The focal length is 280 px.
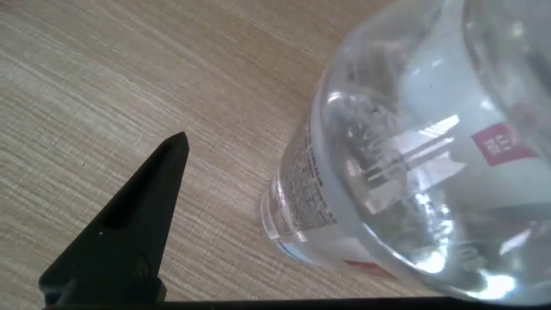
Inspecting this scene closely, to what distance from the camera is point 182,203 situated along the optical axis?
18.4cm

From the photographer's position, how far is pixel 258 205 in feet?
0.633

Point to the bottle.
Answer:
(396, 146)
